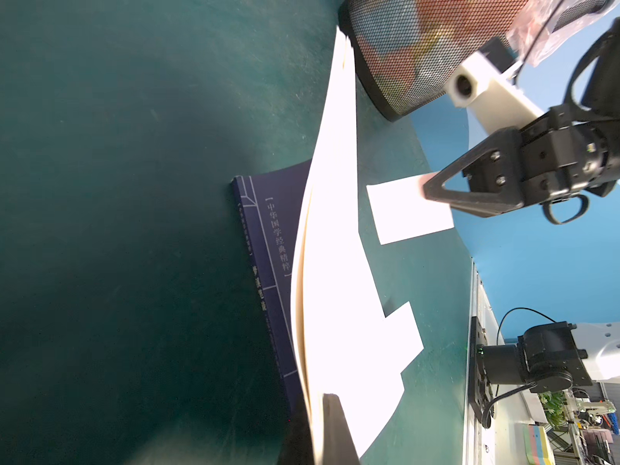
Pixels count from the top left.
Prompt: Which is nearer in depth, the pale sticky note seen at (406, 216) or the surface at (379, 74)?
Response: pale sticky note seen at (406, 216)

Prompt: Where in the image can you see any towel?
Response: not visible

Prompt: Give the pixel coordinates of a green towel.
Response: not in view

